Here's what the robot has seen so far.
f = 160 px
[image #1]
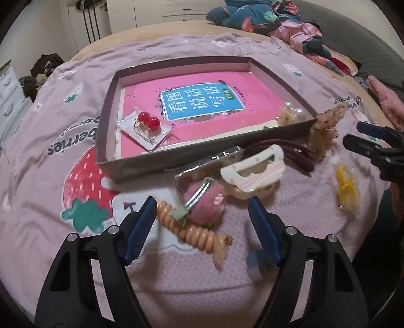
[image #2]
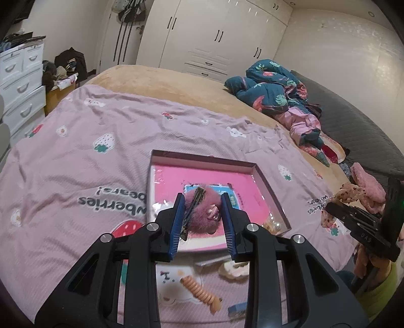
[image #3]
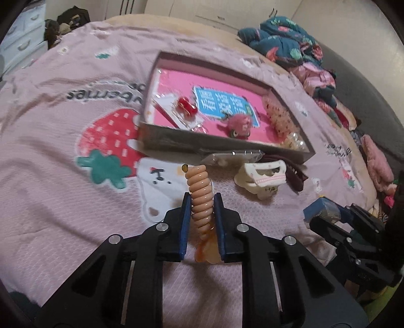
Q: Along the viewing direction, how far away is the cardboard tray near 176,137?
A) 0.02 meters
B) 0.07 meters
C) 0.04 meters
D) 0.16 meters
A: D)
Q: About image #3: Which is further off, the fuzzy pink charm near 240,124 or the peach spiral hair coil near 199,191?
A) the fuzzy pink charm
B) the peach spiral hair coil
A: A)
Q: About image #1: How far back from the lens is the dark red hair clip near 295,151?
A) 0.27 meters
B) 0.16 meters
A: B)
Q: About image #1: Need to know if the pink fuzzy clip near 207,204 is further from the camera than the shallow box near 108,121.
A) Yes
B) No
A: B)
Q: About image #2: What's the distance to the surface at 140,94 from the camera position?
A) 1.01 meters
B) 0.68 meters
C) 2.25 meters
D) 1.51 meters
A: B)
